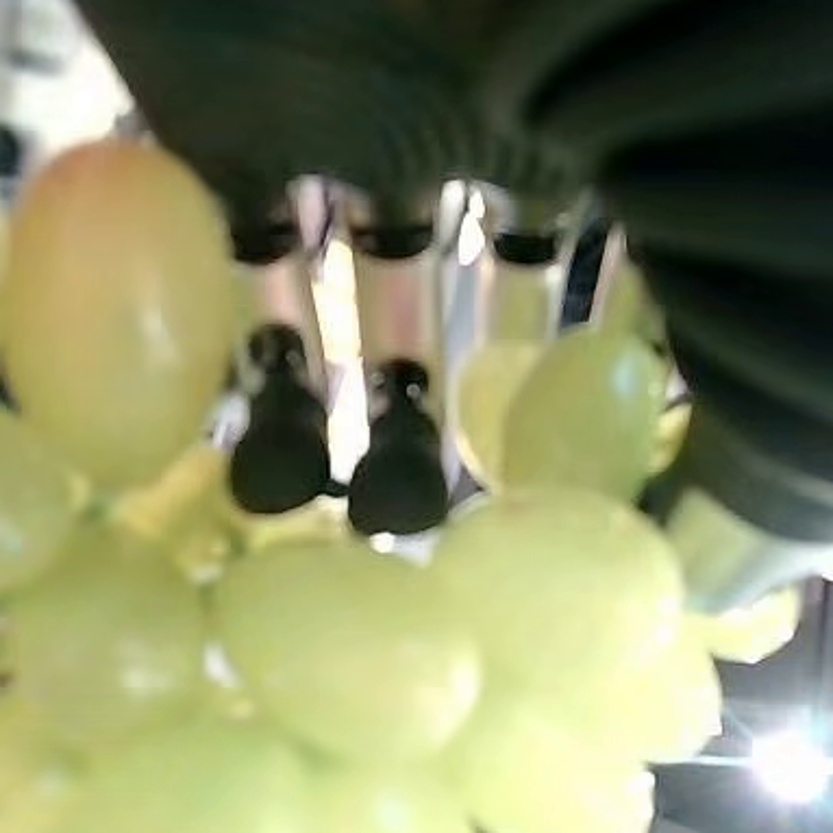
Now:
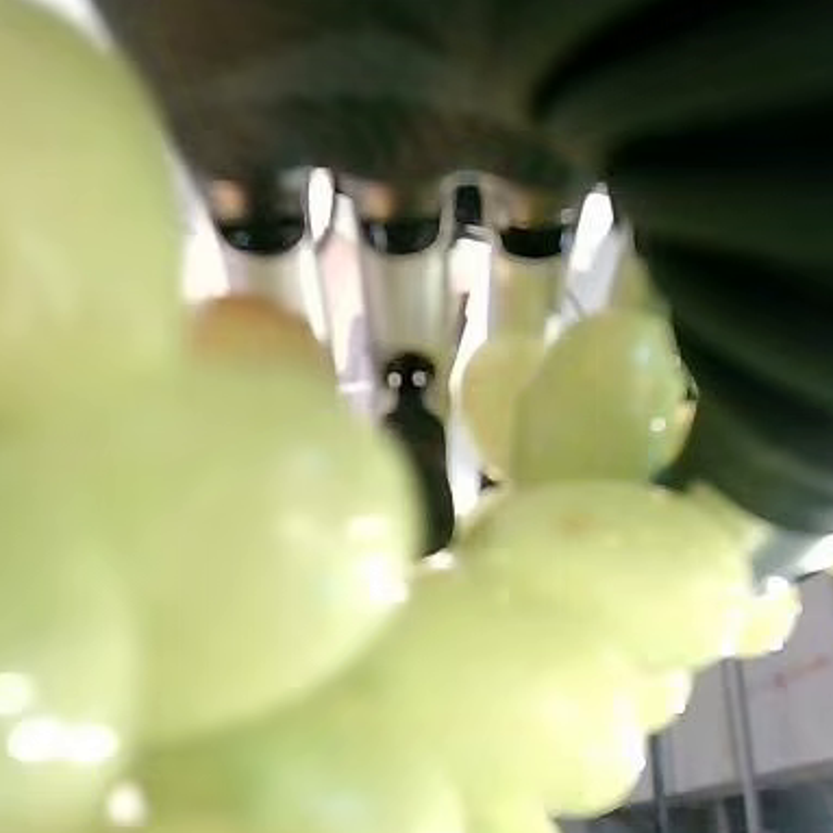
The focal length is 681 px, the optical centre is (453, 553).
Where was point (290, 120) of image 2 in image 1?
on the gripper
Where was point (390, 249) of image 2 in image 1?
on the gripper
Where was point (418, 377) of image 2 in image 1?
on the gripper
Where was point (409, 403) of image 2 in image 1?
on the gripper
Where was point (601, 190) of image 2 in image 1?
on the gripper
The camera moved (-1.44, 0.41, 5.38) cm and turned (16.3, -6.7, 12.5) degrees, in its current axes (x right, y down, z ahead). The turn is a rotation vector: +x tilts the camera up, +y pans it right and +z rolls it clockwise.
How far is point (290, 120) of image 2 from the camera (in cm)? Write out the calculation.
Match in image 1: it moves with the camera, so can't triangulate
Depth by eye ≈ 7.0 cm
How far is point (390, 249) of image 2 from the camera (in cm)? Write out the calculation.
Match in image 1: it moves with the camera, so can't triangulate
Depth by eye ≈ 10.4 cm
